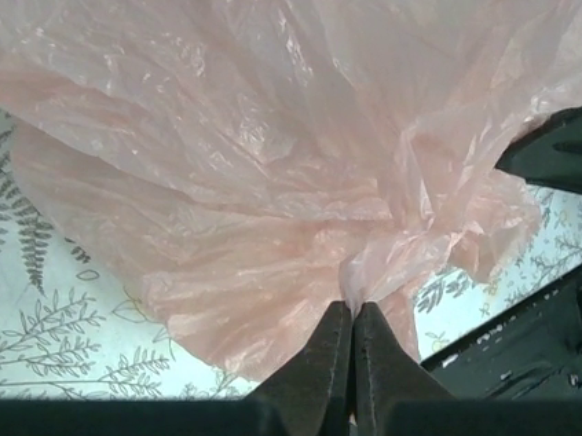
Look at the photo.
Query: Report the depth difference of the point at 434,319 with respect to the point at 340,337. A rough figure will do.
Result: The depth of the point at 434,319 exceeds that of the point at 340,337 by 271 mm.
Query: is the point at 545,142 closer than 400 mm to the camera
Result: Yep
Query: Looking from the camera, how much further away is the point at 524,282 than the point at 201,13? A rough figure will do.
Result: The depth offset of the point at 524,282 relative to the point at 201,13 is 197 mm.
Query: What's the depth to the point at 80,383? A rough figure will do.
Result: From the viewpoint of this photo, the point at 80,383 is 283 mm away.
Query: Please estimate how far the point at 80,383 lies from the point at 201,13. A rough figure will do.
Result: A straight line from the point at 80,383 to the point at 201,13 would be 173 mm long.
